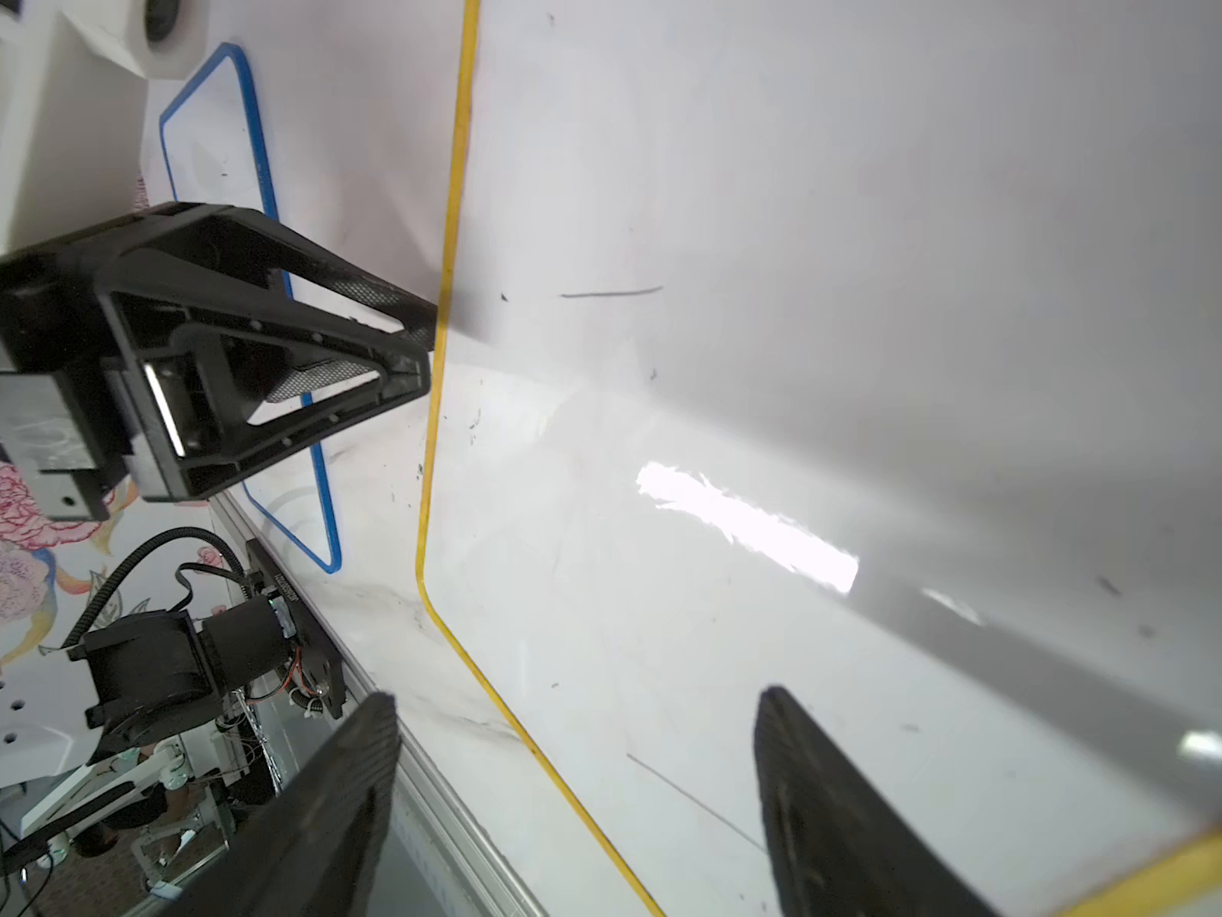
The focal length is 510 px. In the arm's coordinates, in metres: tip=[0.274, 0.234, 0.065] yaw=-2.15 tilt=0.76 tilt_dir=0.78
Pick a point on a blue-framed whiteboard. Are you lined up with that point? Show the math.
Blue-framed whiteboard: pixel (208, 125)
Going straight down, the gripper lands at: (730, 593)
Error right in the image ≈ -0.353 m
Error up in the image ≈ 0.152 m
Image right, in the arm's axes = (cos(yaw), sin(yaw)) = (cos(-2.15), sin(-2.15)) = (-0.547, -0.837)
Image up, in the arm's axes = (-sin(yaw), cos(yaw)) = (0.837, -0.547)
Move = error right × image right + error up × image up = -0.353 × (-0.547, -0.837) + 0.152 × (0.837, -0.547) = (0.320, 0.212) m
Goal = tip + move = (0.274, 0.234) + (0.320, 0.212) = (0.594, 0.446) m
Length of the move = √(0.320² + 0.212²) = 0.384 m
Lined up (within 0.02 m)? 0.384 ≥ 0.02, so no
